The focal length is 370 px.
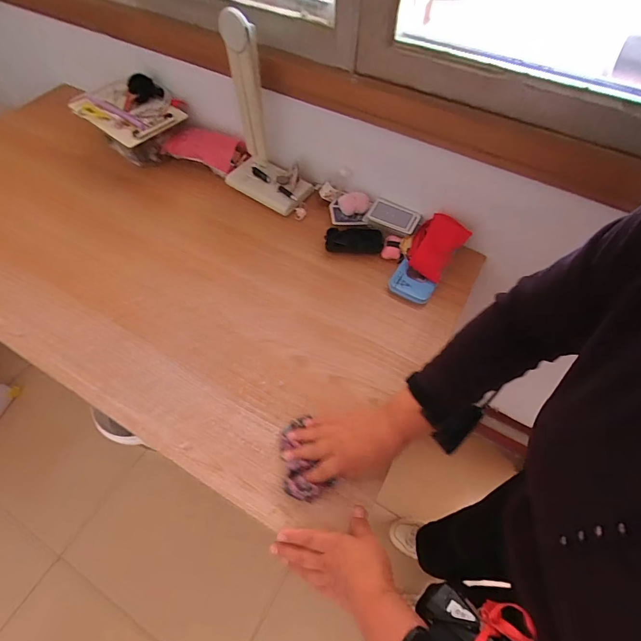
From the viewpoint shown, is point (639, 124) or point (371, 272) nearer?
point (639, 124)

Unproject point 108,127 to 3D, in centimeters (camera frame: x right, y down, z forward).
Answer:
(-43.0, -39.2, 74.9)

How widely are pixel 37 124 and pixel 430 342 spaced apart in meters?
1.060

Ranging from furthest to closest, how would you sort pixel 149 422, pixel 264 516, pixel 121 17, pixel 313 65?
pixel 121 17 > pixel 313 65 > pixel 149 422 > pixel 264 516

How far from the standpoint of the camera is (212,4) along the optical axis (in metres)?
0.619

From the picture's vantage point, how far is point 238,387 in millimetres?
573

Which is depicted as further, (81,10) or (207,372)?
(81,10)

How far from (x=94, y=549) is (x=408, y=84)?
138.4 centimetres

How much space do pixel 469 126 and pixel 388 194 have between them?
0.194 m

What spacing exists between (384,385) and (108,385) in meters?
0.427

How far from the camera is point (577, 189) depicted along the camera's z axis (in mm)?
574

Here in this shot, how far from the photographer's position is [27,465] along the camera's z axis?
1.237 metres

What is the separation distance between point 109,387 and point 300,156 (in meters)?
0.551

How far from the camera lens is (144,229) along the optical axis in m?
0.735

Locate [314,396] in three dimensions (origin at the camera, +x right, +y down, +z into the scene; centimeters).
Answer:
(-0.9, 11.7, 56.9)

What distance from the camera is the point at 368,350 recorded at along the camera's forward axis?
60.7 centimetres

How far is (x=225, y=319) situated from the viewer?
0.629m

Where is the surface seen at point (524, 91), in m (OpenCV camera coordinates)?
(0.289, -0.325, 0.523)

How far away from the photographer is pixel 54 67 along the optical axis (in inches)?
39.54

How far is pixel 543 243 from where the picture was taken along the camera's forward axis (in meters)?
0.656

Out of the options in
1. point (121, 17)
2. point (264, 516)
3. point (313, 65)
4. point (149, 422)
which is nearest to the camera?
point (264, 516)

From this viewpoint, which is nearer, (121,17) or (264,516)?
(264,516)

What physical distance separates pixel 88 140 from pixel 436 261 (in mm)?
837
